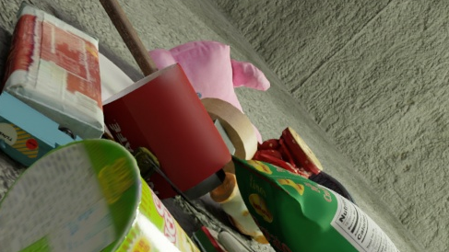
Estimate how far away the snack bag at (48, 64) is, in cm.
71.6
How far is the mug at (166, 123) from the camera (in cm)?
77.5
